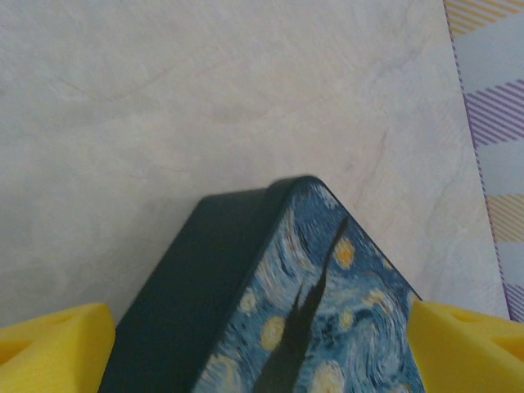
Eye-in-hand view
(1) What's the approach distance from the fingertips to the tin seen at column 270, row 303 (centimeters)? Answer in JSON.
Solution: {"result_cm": 1.4}
